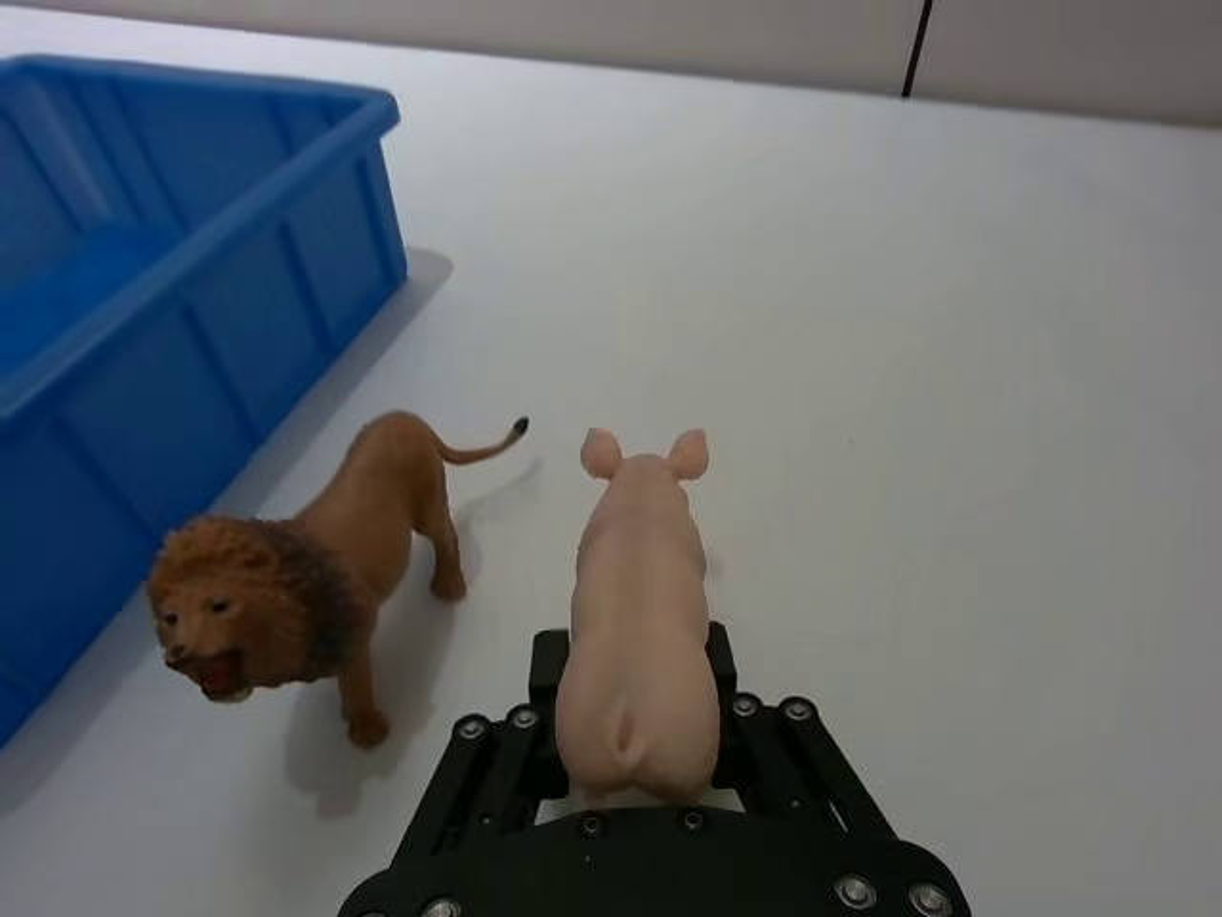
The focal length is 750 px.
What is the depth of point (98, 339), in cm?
17.6
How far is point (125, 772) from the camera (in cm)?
17.5
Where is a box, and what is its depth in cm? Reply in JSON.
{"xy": [212, 228], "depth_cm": 20.9}
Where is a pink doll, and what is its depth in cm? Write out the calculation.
Position in the image: (642, 554)
Edges: (571, 616), (709, 616)
Size in the image = 709 − 571 = 138 px
True size ≈ 2.7 cm
Depth = focal length × true size / size in the image = 750 × 2.7 / 138 = 14.7 cm
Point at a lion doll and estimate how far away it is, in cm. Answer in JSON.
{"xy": [323, 566], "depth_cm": 14.6}
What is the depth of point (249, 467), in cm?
24.3
